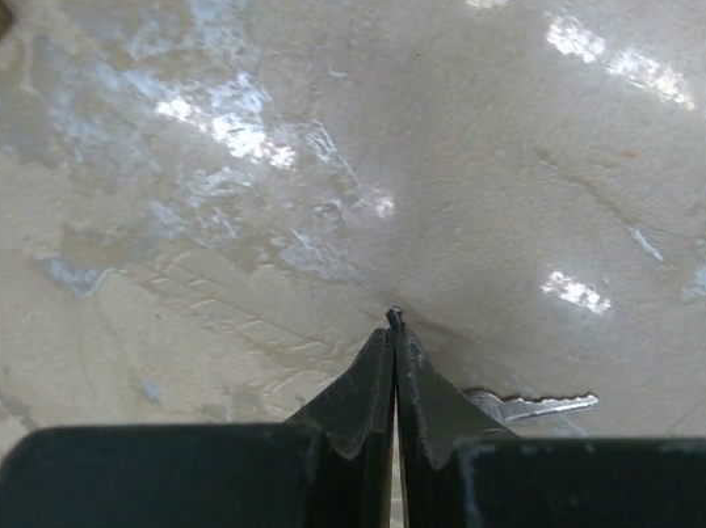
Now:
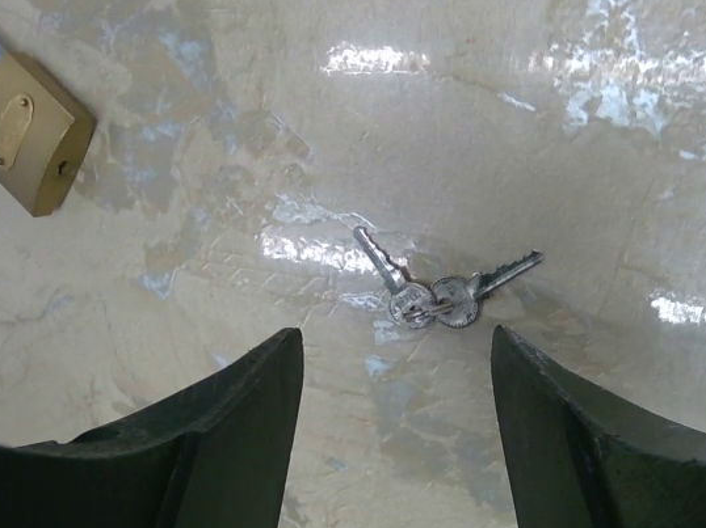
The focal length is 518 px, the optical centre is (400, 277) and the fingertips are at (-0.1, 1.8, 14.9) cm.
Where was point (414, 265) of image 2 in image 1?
[448, 366]
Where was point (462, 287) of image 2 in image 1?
[497, 405]
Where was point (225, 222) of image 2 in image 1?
[204, 237]
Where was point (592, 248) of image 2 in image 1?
[650, 410]
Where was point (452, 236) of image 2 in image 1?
[505, 352]
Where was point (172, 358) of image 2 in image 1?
[76, 367]
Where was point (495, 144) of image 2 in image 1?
[600, 278]
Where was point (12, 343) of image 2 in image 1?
out of view
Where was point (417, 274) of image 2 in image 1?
[447, 375]
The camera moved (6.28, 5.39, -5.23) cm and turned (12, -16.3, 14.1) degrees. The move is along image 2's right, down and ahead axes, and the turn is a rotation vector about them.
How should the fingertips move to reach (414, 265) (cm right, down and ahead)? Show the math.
In image 1: (448, 366)
Lens distortion: small
Without the rotation = (448, 366) rotated by (-12, 16.3, -14.1) degrees = (651, 459)
Disparity in x = 651 - 414 = 237 px
Pixels from centre = 651 - 400 = 251 px
Depth = (focal length × move right - pixels from centre × move ahead) / disparity = (518 × 6.28 - 251 × (-5.23)) / 237 = (3253.04 - (-1312.73)) / 237 = 4565.77 / 237 = 19.3 cm
Right of the camera = (x - centre x) × depth / focal length = (414 - 400) × 19.3 / 518 = 0.5 cm
Down from the camera = (y - centre y) × depth / focal length = (265 - 277) × 19.3 / 518 = -0.4 cm
From the fingertips = (right, down, depth) - fingertips = (0.5, -0.4, 19.3) - (-0.1, 1.8, 14.9) = (0.6, -2.2, 4.4) cm
Between the fingers? no
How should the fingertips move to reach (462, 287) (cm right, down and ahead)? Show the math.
In image 1: (497, 405)
Lens distortion: small
Without the rotation = (497, 405) rotated by (-12, 16.3, -14.1) degrees = (728, 496)
Disparity in x = 728 - 462 = 266 px
Pixels from centre = 728 - 400 = 328 px
Depth = (focal length × move right - pixels from centre × move ahead) / disparity = (518 × 6.28 - 328 × (-5.23)) / 266 = (3253.04 - (-1715.44)) / 266 = 4968.48 / 266 = 18.7 cm
Right of the camera = (x - centre x) × depth / focal length = (462 - 400) × 18.7 / 518 = 2.2 cm
Down from the camera = (y - centre y) × depth / focal length = (287 - 277) × 18.7 / 518 = 0.4 cm
From the fingertips = (right, down, depth) - fingertips = (2.2, 0.4, 18.7) - (-0.1, 1.8, 14.9) = (2.3, -1.4, 3.8) cm
Between the fingers? no
